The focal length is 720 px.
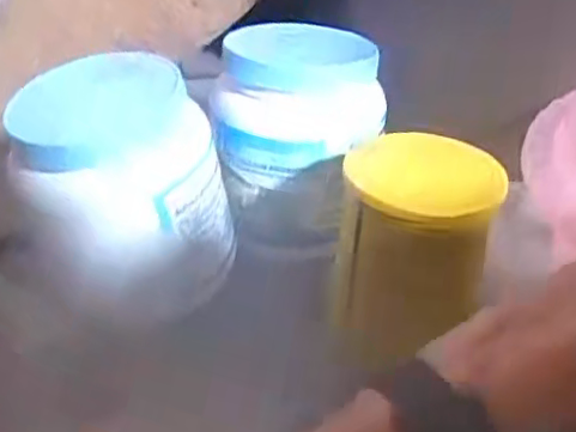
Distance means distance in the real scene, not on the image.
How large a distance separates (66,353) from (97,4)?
1.128 ft

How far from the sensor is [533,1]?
65.8 centimetres

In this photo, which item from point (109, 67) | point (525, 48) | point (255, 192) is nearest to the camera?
point (109, 67)

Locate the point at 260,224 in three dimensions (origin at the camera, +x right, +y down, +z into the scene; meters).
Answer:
(-0.022, 0.007, 0.570)

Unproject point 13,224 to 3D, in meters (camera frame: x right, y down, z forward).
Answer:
(-0.228, 0.007, 0.591)

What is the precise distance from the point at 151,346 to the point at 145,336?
10 millimetres

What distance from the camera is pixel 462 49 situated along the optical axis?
762 mm

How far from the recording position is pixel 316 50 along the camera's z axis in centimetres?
59.8

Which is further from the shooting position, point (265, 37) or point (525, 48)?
point (525, 48)

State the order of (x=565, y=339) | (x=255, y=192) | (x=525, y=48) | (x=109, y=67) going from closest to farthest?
(x=565, y=339)
(x=109, y=67)
(x=255, y=192)
(x=525, y=48)

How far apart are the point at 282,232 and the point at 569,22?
383 millimetres

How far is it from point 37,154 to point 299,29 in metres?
0.253

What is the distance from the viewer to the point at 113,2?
69.7 cm

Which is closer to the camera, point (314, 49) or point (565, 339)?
point (565, 339)

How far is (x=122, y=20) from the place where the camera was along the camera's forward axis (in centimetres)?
71.1

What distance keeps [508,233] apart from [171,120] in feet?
1.036

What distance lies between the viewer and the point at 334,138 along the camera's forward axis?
2.269 feet

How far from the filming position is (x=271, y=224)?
22.44 inches

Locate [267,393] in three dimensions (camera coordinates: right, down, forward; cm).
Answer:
(-1.7, 14.4, 58.6)

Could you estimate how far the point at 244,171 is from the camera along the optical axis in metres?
0.551

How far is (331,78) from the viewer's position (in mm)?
617

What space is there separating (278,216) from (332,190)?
0.158ft

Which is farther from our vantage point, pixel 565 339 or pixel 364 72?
pixel 364 72
